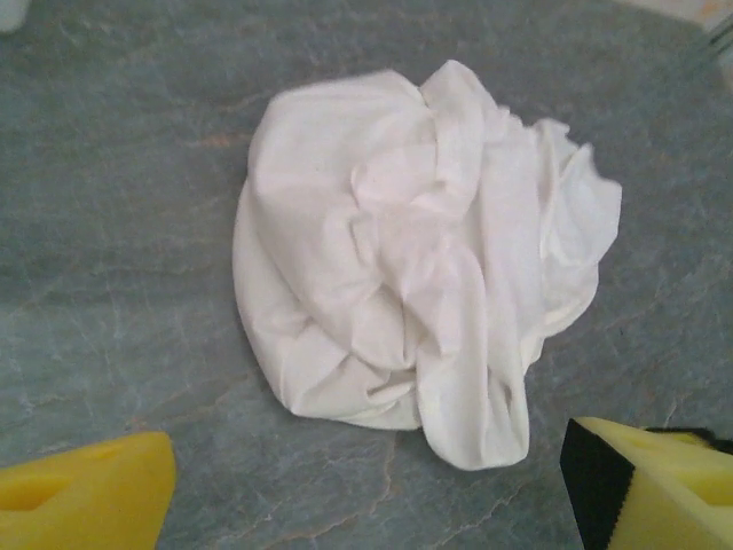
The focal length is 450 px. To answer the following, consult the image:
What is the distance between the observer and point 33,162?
0.296 metres

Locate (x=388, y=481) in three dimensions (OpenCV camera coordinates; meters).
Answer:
(0.019, 0.140, 0.305)

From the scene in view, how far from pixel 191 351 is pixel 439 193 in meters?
0.214

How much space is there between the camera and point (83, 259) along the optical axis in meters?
0.286

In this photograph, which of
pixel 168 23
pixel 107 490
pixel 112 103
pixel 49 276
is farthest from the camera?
pixel 168 23

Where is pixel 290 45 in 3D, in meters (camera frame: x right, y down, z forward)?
(-0.063, -0.207, 0.402)

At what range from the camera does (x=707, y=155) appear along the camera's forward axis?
22.68 inches

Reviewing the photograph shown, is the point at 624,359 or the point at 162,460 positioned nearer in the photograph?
the point at 162,460

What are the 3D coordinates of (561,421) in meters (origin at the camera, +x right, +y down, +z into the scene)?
(0.165, 0.119, 0.368)

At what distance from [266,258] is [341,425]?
12.5 centimetres

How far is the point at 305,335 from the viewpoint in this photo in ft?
0.969

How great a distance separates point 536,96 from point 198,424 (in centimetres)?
46.8

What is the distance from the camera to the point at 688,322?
45.9 cm

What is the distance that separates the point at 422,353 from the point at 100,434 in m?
0.197

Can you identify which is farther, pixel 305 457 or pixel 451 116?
pixel 451 116

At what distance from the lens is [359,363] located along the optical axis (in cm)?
29.3

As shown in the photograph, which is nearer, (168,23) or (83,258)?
(83,258)

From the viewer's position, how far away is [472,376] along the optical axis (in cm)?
28.3

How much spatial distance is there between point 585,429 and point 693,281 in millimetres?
506

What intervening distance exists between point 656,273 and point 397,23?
14.70 inches

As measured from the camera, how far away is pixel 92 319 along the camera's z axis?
27.7cm

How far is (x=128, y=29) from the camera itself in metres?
0.353

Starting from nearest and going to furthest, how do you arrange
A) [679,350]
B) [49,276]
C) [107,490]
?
[107,490]
[49,276]
[679,350]
